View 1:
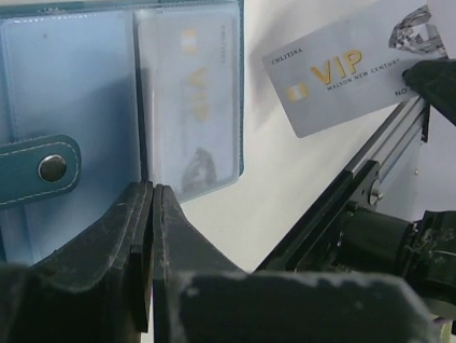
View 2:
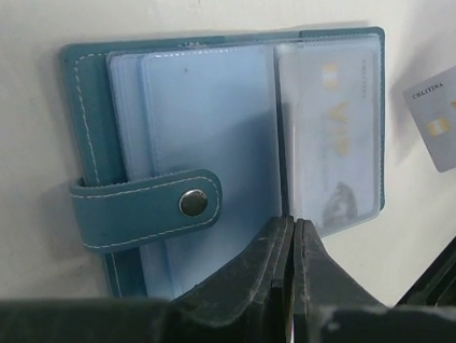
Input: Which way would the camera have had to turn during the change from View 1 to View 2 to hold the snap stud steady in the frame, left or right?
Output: right
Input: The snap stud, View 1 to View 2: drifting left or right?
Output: right
